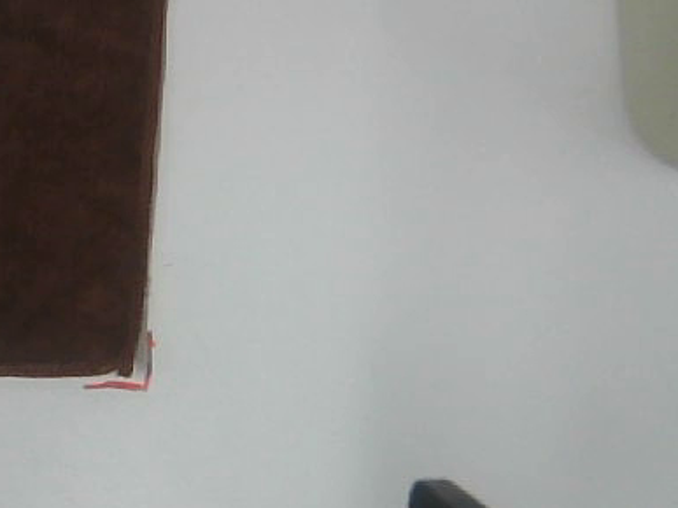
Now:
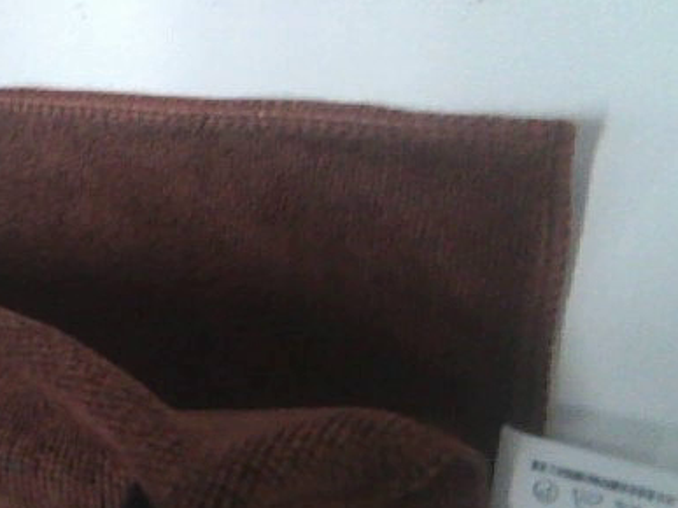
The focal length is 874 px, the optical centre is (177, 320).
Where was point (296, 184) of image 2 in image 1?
out of view
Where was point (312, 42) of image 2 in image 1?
out of view
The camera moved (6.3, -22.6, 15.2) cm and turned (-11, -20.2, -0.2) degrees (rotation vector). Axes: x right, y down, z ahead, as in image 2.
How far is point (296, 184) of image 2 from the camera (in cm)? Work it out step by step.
In image 1: out of view, so can't triangulate
Estimated depth ≈ 17.8 cm
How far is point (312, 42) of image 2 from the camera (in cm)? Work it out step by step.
In image 1: out of view, so can't triangulate
Estimated depth ≈ 17.9 cm
